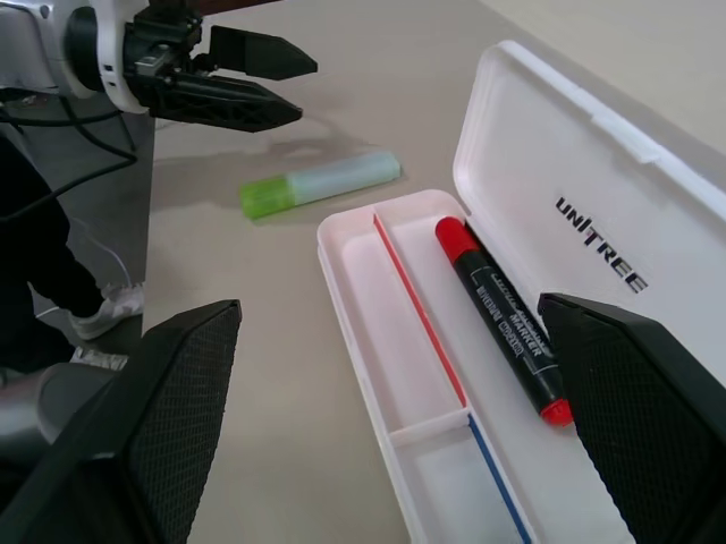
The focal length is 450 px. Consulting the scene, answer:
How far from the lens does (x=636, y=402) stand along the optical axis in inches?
2.74

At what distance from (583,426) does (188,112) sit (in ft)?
0.86

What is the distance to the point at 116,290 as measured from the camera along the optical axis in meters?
1.18

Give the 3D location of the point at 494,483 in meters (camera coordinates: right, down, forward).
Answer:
(0.055, 0.085, 0.177)

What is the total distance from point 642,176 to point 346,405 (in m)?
0.15

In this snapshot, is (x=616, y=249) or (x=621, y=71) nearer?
(x=616, y=249)

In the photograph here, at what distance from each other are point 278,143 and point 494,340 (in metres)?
0.25

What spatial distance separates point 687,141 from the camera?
320 mm

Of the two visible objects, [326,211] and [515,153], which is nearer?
[515,153]

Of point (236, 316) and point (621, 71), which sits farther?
point (621, 71)

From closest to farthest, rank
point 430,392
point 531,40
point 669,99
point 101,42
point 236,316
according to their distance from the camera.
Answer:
point 236,316 → point 430,392 → point 101,42 → point 669,99 → point 531,40

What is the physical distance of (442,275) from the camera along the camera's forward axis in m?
0.25

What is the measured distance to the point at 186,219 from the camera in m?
0.32

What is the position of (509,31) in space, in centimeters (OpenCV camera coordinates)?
(16.3, -25.7, 47.4)

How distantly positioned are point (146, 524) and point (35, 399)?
1.161 feet

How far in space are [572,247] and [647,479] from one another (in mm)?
141

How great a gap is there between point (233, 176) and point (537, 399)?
0.27 m

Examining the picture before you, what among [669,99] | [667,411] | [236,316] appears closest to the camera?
[667,411]

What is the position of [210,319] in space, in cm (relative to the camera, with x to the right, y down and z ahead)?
(-2.8, 0.9, 8.6)

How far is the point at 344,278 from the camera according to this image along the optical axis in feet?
0.85

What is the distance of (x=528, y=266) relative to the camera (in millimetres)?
222

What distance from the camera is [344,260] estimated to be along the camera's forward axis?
26.7cm

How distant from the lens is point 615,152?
163 mm
